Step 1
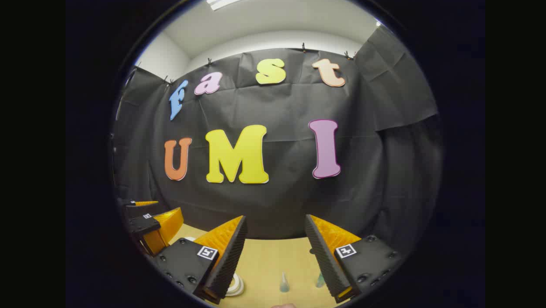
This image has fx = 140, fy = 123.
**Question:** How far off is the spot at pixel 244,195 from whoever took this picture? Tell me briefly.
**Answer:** Close to 660 millimeters.

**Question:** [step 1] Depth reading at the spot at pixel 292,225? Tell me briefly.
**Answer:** Approximately 624 millimeters.

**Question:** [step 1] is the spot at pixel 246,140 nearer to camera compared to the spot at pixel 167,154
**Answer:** yes

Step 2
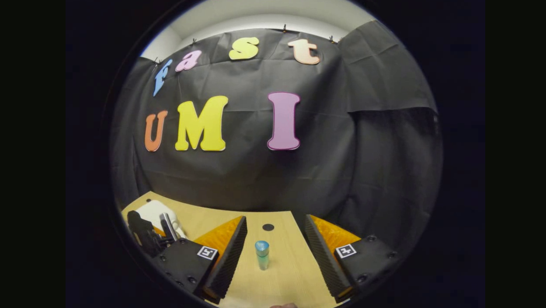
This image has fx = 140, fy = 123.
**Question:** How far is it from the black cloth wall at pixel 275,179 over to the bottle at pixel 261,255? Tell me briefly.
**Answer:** Straight line: 456 millimeters.

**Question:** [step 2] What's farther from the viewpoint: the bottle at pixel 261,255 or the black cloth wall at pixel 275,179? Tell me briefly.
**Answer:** The black cloth wall sits farther back.

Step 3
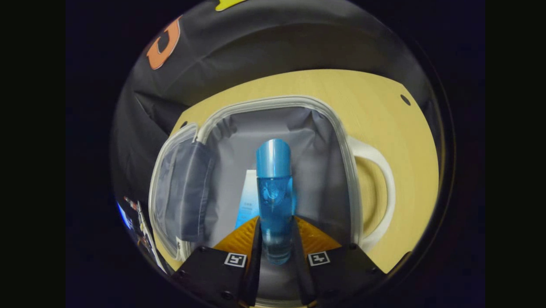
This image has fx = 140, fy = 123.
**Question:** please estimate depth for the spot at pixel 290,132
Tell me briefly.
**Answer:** Roughly 233 millimeters.

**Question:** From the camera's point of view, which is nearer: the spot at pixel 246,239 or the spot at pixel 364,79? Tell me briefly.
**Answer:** The nearer one is the spot at pixel 246,239.

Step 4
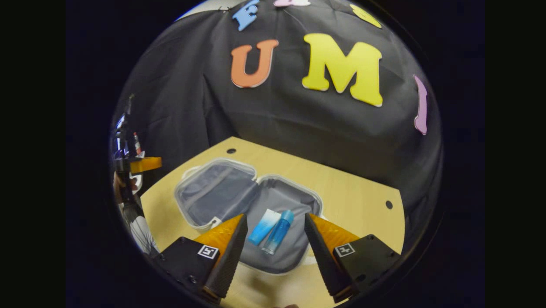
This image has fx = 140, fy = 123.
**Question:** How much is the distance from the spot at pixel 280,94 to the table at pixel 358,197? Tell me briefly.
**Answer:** My estimate is 558 millimeters.

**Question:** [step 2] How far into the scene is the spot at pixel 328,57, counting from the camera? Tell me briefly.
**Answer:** Roughly 667 millimeters.

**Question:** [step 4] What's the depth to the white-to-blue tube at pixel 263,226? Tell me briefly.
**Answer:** Looks like 300 millimeters.

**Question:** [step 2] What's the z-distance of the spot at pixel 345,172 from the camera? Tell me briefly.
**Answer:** It's 764 millimeters away.

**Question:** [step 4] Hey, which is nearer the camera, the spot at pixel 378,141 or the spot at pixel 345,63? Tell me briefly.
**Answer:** The closer one is the spot at pixel 345,63.

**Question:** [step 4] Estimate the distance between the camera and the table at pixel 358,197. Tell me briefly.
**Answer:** Estimated at 445 millimeters.

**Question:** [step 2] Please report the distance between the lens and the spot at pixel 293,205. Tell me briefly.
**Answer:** It's about 723 millimeters away.

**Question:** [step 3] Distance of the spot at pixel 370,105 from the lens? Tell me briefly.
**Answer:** Approximately 248 millimeters.

